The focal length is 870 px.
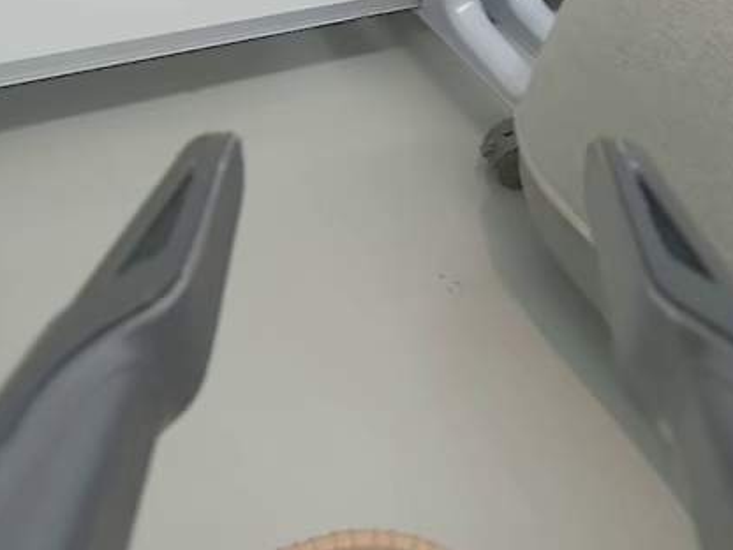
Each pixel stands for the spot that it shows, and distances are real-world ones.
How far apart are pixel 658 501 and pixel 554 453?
0.069 meters

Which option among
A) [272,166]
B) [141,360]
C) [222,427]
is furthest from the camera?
[272,166]

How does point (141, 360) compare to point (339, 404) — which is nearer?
point (141, 360)

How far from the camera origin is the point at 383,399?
57.2 cm

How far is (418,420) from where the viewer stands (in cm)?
56.7

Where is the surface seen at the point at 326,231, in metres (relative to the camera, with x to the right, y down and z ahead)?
(-0.028, -0.033, 0.648)

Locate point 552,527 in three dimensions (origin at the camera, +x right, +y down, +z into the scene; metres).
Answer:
(0.111, 0.147, 0.539)

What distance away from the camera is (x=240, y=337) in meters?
0.577

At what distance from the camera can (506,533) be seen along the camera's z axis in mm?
530

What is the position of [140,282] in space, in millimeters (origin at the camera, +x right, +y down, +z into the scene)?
(-22, 1, 85)

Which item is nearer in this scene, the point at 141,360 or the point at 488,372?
the point at 141,360

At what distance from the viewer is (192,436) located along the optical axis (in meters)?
0.532

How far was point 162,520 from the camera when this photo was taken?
1.628 ft

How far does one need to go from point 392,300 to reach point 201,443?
0.548 feet

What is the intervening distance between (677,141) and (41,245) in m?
0.414

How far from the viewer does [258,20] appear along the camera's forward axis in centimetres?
67.4

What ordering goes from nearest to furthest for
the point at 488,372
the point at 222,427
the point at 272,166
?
the point at 222,427
the point at 488,372
the point at 272,166

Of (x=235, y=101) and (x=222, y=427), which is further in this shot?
(x=235, y=101)

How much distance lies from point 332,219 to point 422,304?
0.096 m

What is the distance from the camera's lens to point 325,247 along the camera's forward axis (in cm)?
63.9

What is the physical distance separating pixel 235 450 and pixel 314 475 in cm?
4.8

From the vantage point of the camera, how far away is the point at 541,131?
1.767 ft

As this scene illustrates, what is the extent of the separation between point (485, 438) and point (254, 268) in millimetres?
191
